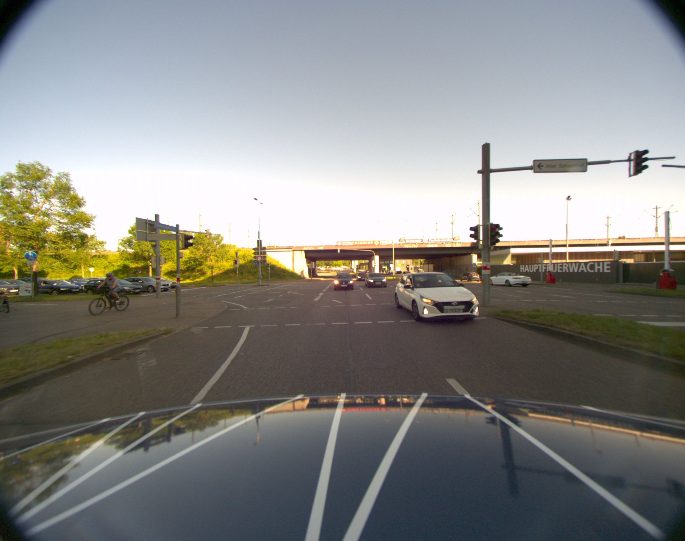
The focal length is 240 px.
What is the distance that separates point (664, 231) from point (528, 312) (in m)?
19.9

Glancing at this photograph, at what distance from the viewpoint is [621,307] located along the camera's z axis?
9.71 metres

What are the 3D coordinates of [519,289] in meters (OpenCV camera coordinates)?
(14.30, 1.31, 19.59)

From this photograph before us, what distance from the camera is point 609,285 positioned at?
2145 cm

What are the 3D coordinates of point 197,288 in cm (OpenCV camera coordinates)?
(-1649, 172, 2717)

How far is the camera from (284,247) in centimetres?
5242

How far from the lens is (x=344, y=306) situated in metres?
11.7

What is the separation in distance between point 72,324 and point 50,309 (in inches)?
263

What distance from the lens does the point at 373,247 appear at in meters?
50.3

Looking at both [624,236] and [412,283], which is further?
[624,236]

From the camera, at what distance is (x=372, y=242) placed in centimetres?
5035

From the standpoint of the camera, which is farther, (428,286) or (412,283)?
(412,283)

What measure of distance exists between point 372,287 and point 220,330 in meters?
17.4

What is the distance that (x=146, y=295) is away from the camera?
67.4ft

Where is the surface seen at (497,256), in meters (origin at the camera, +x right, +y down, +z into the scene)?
(27.00, -2.95, 42.24)

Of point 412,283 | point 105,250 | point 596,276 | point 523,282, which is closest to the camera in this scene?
point 412,283

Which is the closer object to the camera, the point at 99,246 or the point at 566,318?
the point at 566,318

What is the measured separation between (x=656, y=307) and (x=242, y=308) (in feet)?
59.5

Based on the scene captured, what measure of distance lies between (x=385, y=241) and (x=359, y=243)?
5.44m

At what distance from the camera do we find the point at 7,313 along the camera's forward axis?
32.6 feet

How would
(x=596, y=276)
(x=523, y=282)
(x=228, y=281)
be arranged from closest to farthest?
(x=523, y=282) → (x=596, y=276) → (x=228, y=281)

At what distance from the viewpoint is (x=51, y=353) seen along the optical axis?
198 inches

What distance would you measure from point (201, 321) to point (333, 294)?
990cm
